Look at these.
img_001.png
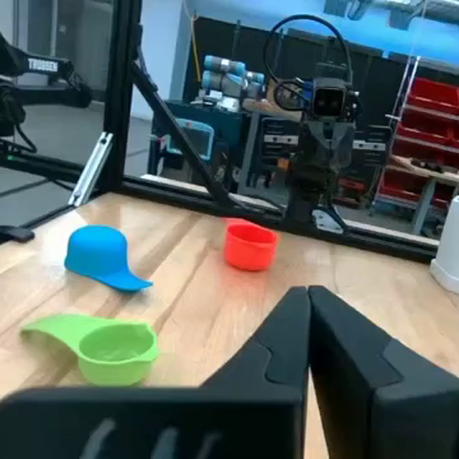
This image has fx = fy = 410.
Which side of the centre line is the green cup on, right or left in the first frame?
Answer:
Left.
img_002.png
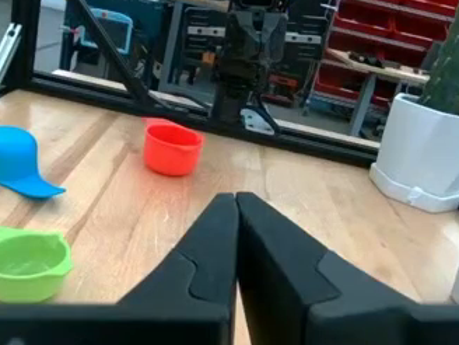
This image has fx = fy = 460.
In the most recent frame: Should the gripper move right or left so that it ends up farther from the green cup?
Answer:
Right.
